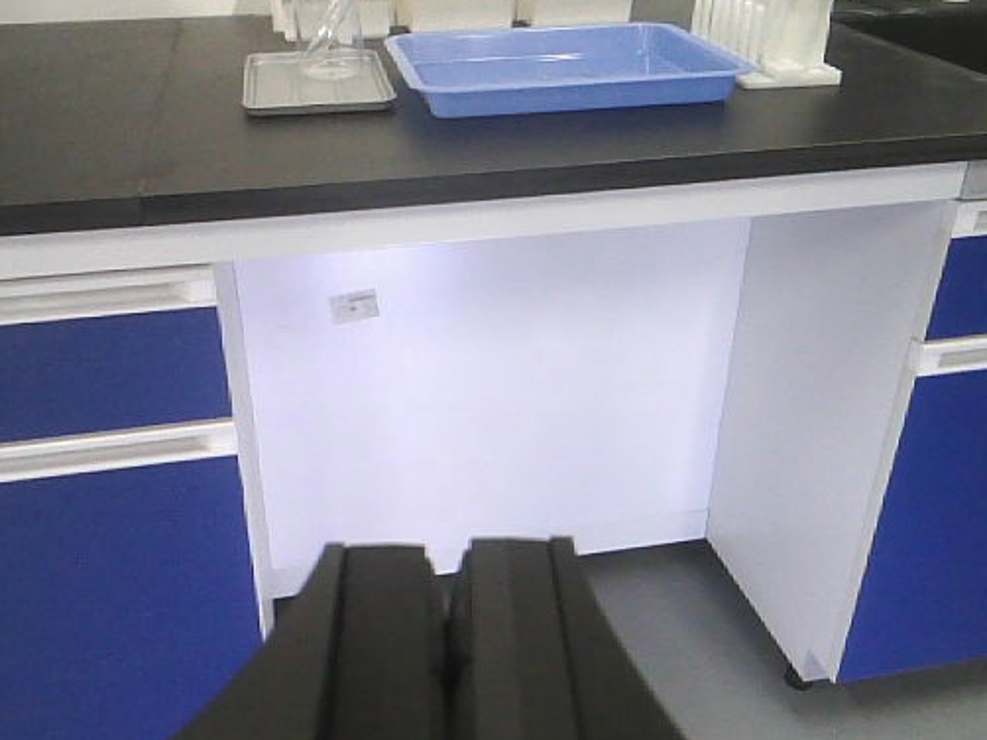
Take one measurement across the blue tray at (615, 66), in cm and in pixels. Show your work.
Physical span ≈ 32.7 cm
Endpoints: (403, 76), (747, 61)
Span in pixels = √((747 − 403)² + (76 − 61)²) = 344 px
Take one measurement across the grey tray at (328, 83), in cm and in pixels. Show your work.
Physical span ≈ 14.9 cm
Endpoints: (244, 83), (390, 83)
Span in pixels = 390 − 244 = 146 px
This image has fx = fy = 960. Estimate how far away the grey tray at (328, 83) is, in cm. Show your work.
Distance from the camera = focal length × physical span ÷ span in pixels = 960 × 14.9 ÷ 146 = 98.0 cm
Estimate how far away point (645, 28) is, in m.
1.09
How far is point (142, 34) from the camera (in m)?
1.24
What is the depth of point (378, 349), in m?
1.24
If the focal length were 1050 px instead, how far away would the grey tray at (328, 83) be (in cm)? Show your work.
Distance from the camera = focal length × physical span ÷ span in pixels = 1050 × 14.9 ÷ 146 = 107.2 cm
